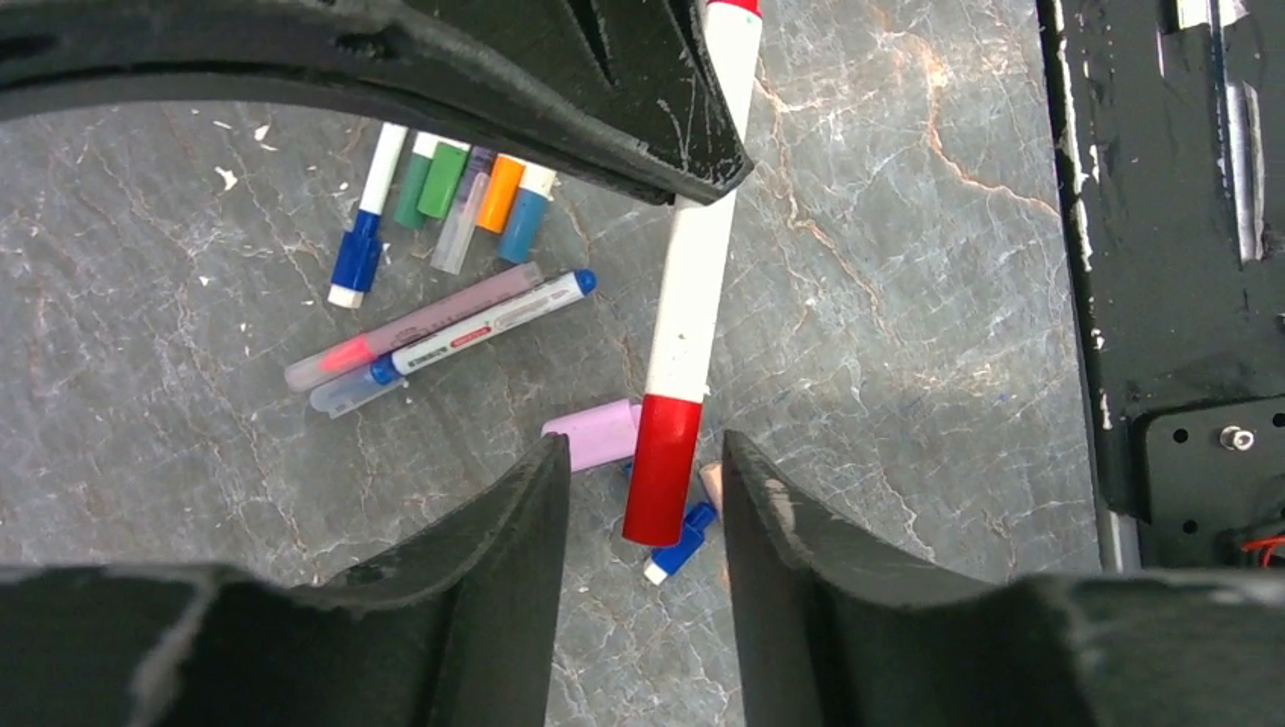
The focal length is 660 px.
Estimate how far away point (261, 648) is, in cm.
3.6
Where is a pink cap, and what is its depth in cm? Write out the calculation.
Pixel: (600, 430)
Endpoints: (588, 409), (603, 463)
Size in the image = √((603 − 588)² + (463 − 409)²) = 56 px
Real size ≈ 2.3 cm
Depth = focal length × real size ÷ size in the image = 660 × 2.3 ÷ 56 = 27.1 cm
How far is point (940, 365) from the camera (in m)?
0.282
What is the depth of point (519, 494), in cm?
10.5
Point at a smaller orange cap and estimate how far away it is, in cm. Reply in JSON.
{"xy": [506, 174], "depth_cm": 27.0}
